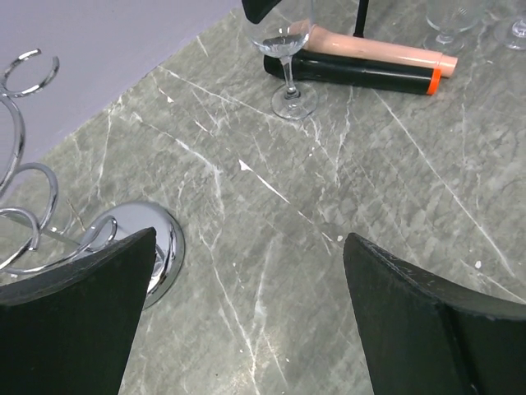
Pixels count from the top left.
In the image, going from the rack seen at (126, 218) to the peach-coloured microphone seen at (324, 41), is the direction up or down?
up
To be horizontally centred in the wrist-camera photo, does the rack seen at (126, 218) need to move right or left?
right
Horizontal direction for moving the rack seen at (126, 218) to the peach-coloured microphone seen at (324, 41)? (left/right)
right
